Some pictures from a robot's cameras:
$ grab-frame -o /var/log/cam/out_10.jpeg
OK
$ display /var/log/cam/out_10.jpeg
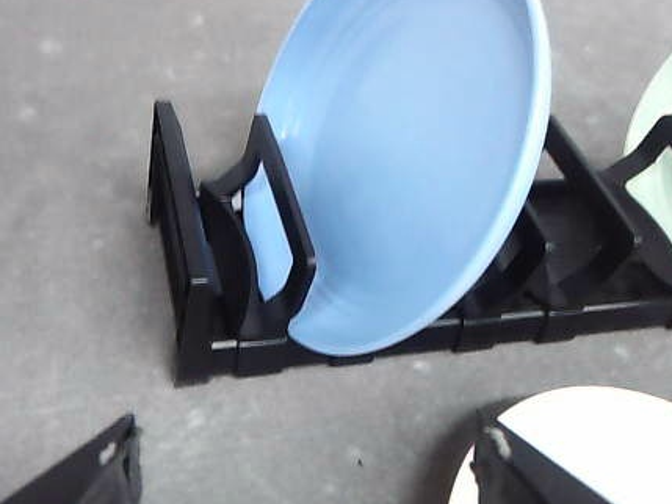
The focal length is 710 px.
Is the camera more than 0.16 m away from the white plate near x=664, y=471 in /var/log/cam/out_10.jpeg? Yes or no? yes
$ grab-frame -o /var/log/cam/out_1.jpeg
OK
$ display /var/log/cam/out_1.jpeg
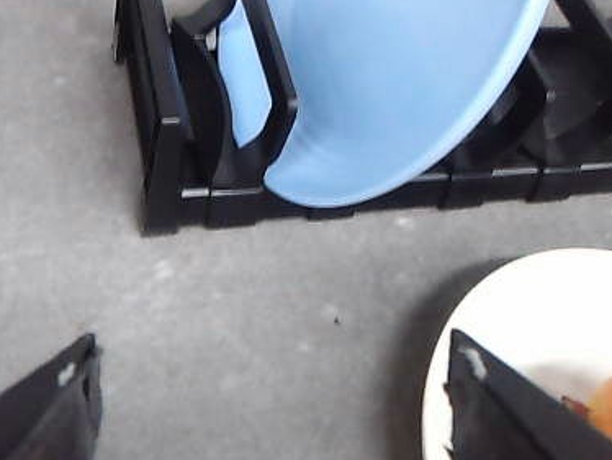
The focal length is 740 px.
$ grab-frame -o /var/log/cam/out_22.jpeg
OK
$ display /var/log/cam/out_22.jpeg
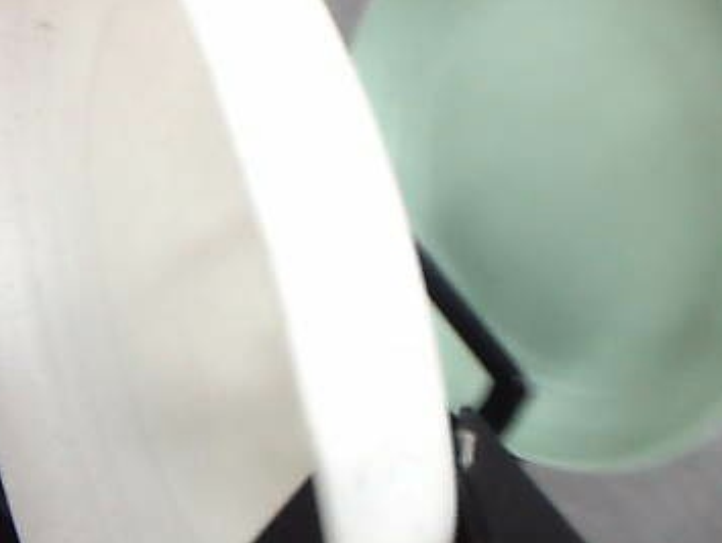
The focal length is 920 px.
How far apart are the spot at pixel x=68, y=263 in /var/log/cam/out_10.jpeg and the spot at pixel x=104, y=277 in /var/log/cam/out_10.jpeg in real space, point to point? Approximately 0.020 m.
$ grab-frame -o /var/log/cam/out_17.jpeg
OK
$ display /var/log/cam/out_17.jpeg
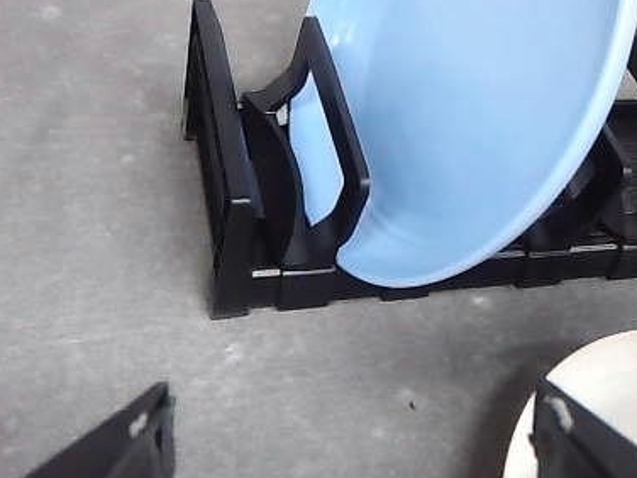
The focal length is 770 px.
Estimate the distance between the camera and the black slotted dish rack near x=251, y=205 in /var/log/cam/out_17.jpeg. Approximately 0.284 m.
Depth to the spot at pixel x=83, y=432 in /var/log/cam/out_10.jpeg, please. 0.313 m or so.
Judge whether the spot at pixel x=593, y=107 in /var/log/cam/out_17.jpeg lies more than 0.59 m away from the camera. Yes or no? no
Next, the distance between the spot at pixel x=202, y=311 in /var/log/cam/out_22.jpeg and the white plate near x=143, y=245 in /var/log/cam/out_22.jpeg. About 0.022 m.
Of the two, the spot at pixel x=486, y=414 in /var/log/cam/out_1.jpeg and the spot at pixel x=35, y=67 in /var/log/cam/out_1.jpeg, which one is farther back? It would be the spot at pixel x=35, y=67 in /var/log/cam/out_1.jpeg.
